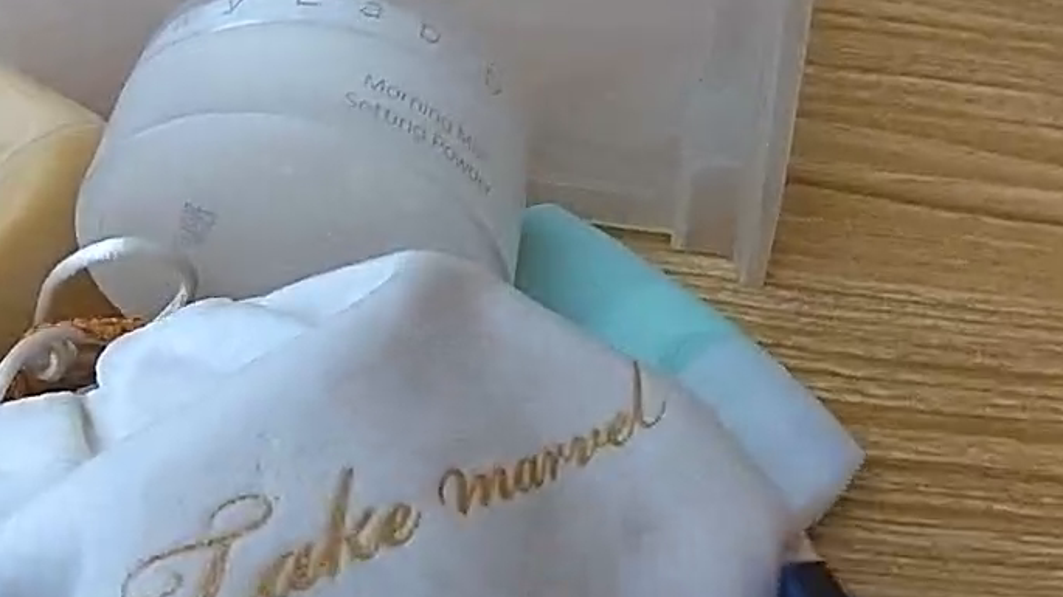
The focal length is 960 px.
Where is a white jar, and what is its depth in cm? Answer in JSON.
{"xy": [303, 126], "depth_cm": 11.8}
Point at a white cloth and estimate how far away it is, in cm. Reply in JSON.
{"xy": [380, 594], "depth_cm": 8.2}
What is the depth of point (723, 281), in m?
0.159
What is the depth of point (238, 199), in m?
0.118
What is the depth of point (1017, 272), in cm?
14.9
